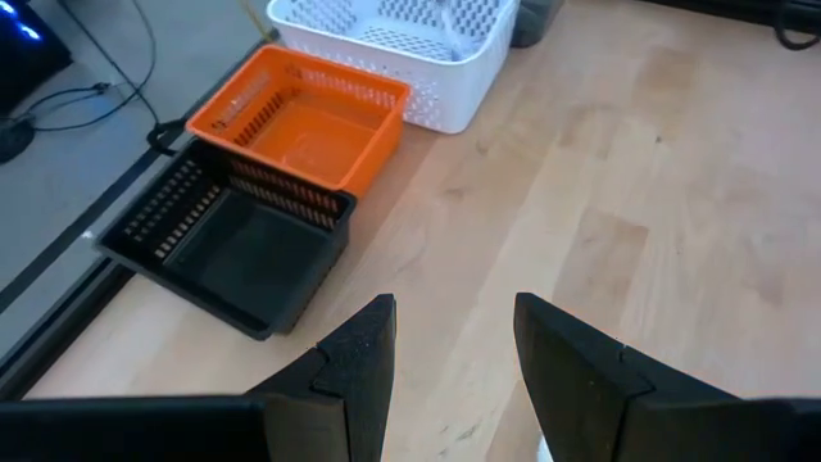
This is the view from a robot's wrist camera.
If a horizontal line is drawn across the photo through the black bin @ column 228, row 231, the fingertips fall below it.
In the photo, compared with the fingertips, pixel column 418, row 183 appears higher.
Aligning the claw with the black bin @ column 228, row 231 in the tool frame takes 0.165 meters to the left and 0.060 meters down.
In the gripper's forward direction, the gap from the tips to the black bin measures 0.228 meters.
